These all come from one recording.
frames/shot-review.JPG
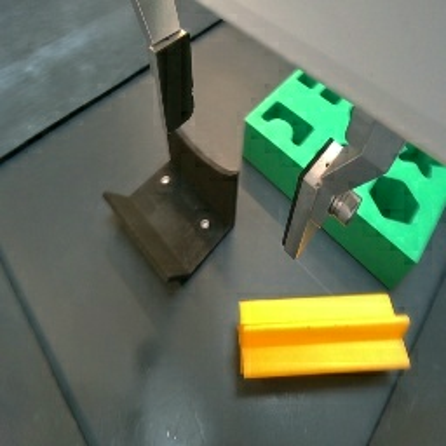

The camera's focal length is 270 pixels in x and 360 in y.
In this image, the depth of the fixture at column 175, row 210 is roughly 345 mm.
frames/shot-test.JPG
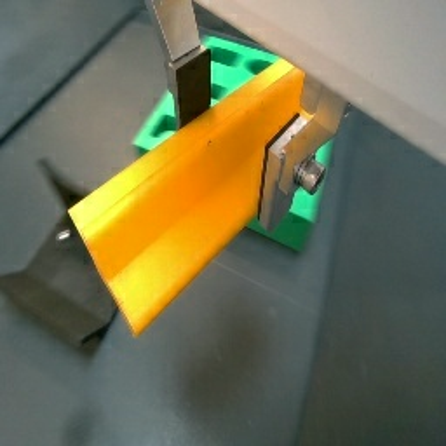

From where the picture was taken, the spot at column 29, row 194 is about 372 mm away.
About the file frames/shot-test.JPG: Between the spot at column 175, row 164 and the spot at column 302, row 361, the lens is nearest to the spot at column 175, row 164.
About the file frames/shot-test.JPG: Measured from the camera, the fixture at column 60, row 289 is 302 mm away.
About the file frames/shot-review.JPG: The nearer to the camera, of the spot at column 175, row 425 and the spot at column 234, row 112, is the spot at column 175, row 425.
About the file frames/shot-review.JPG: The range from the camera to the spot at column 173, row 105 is 165 mm.
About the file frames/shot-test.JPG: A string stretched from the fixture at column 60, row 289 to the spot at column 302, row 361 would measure 269 mm.
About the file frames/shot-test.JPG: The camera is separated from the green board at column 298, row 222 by 304 mm.
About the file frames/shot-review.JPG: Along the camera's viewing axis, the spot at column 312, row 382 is 264 mm out.
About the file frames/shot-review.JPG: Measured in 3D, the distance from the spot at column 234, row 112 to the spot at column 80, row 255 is 277 mm.
